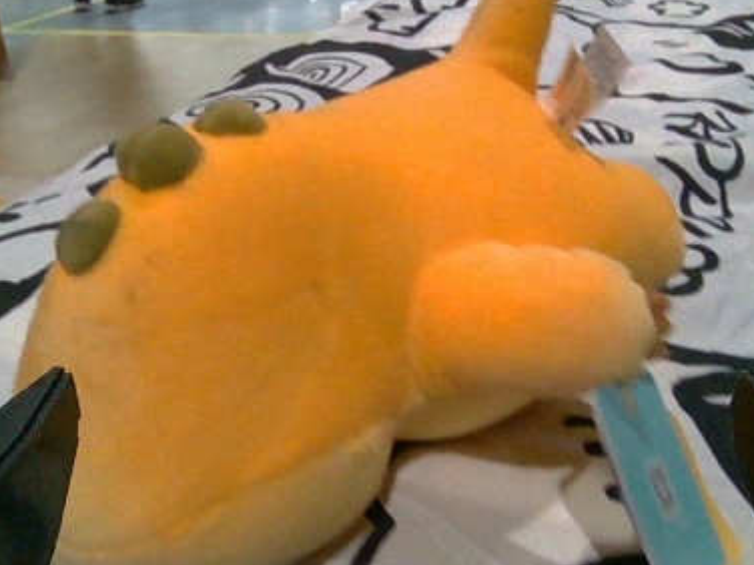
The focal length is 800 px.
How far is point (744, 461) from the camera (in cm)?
9.9
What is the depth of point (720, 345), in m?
0.301
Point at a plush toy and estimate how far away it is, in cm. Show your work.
Pixel: (303, 291)
Opposite edges: (221, 104), (392, 444)
Apparent size = √((392 - 221)² + (444 - 104)²) = 381 px
Physical size ≈ 9.6 cm
Depth = focal length · physical size / apparent size = 800 · 9.6 / 381 = 20.2 cm
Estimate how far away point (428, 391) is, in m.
0.198
